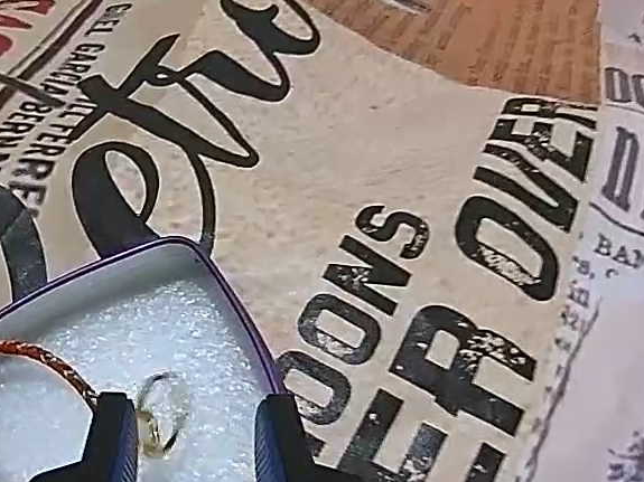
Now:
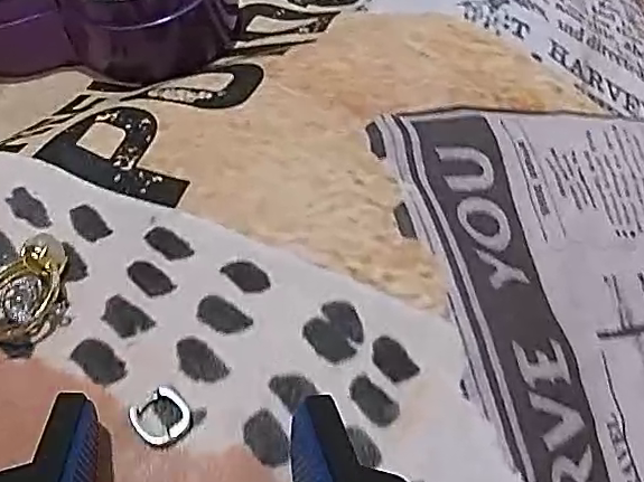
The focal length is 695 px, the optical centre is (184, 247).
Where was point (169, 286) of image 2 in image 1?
out of view
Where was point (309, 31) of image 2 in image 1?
out of view
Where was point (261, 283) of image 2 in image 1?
out of view
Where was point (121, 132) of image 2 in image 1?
out of view
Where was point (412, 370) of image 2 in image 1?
out of view
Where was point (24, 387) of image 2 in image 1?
out of view
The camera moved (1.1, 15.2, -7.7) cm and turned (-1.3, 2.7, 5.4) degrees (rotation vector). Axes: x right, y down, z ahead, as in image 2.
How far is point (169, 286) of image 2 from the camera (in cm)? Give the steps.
In image 1: out of view, so can't triangulate
Depth ≈ 14.7 cm
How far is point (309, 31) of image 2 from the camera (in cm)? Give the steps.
In image 1: out of view, so can't triangulate
Depth ≈ 22.0 cm
